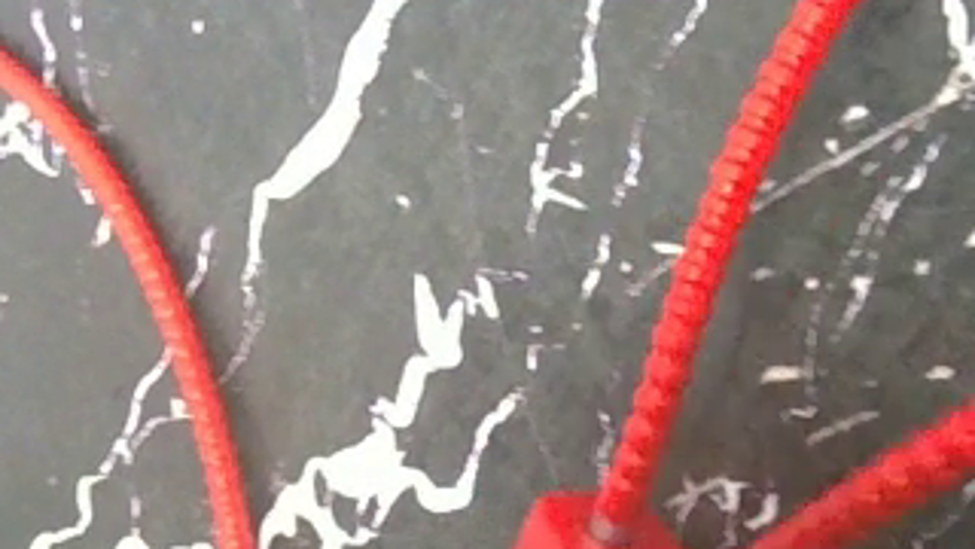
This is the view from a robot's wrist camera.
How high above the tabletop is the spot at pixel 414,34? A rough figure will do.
0 mm
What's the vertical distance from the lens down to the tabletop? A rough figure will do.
135 mm
